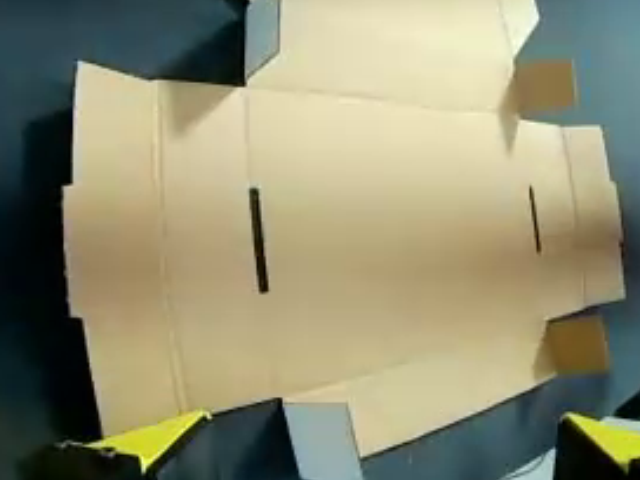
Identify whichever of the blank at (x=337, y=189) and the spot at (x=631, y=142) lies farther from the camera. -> the spot at (x=631, y=142)
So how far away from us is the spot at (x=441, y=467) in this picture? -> 25.0 cm
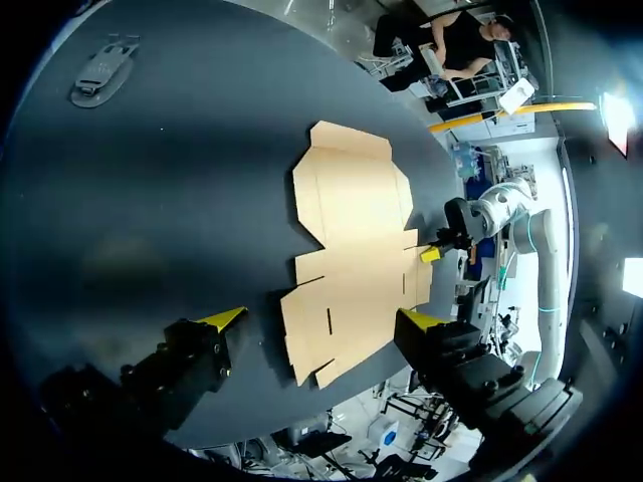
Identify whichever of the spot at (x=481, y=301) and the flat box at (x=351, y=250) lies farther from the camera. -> the spot at (x=481, y=301)
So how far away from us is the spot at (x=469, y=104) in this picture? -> 238.6 cm
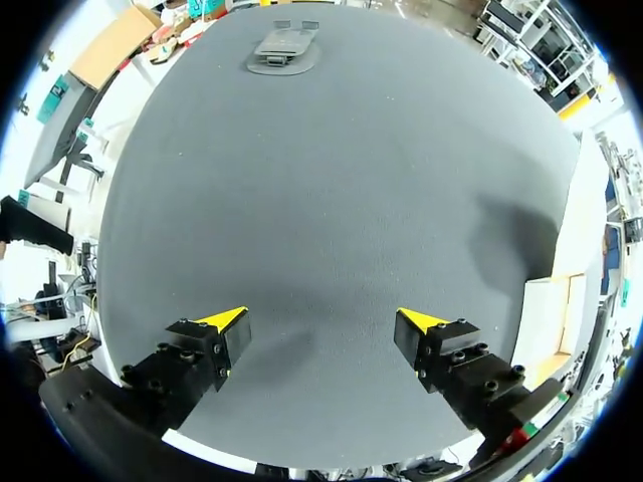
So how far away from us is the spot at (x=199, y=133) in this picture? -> 16.2 cm
